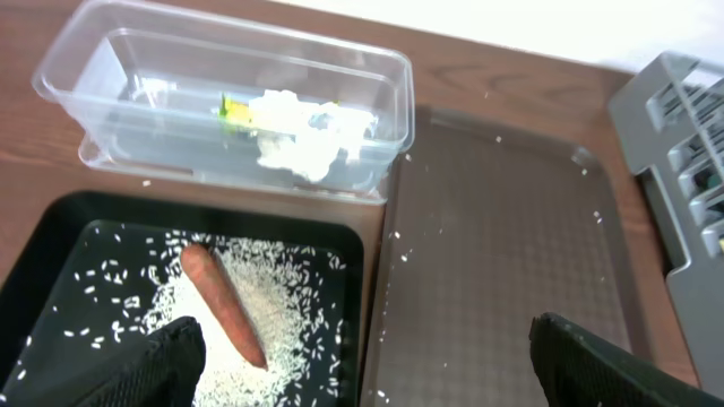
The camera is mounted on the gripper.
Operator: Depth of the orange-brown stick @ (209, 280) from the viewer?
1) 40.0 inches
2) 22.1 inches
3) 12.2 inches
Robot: 3)
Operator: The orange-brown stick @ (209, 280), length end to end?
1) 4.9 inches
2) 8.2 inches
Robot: 1)
